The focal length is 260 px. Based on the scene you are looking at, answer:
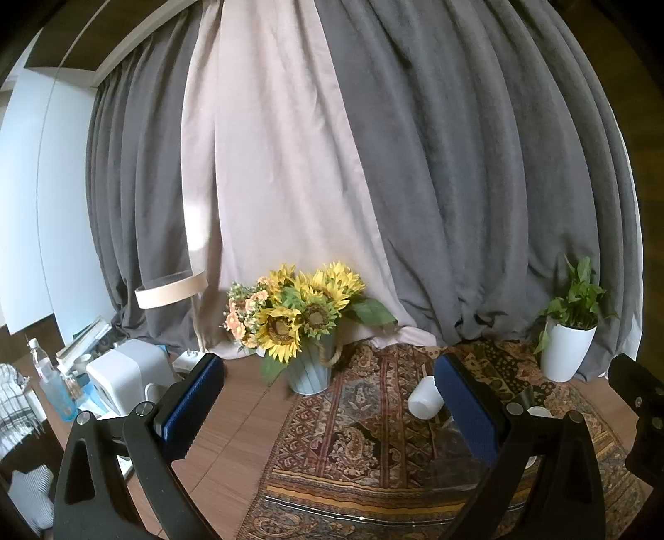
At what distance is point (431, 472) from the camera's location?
28.3 cm

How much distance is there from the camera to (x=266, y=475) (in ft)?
1.00

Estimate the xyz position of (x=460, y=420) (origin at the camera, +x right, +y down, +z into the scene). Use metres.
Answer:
(0.048, 0.052, 0.077)

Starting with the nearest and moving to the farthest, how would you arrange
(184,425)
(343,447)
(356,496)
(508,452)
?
(508,452)
(184,425)
(356,496)
(343,447)

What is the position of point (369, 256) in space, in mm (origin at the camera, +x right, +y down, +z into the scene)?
(76, -48, 497)

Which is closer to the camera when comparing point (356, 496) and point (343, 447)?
point (356, 496)

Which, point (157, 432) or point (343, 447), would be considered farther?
point (343, 447)

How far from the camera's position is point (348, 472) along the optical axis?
31.5 centimetres

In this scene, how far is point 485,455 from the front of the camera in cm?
5.7

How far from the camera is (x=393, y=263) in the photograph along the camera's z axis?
0.53 m

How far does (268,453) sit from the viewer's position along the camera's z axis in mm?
352

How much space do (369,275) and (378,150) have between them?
24.9 centimetres

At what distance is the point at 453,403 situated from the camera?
0.274ft

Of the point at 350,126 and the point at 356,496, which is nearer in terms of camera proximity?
the point at 356,496

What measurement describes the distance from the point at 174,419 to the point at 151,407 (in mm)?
12

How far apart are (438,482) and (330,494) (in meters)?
0.16

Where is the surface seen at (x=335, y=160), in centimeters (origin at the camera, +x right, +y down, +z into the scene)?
(0.7, -21.3, 41.6)

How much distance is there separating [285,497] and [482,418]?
361 millimetres

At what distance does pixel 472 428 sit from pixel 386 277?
0.47 m

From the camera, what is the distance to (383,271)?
520 mm

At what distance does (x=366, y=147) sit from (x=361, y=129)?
0.04 m

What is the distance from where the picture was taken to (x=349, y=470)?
320 mm

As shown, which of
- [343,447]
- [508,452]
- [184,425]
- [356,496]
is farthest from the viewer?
[343,447]
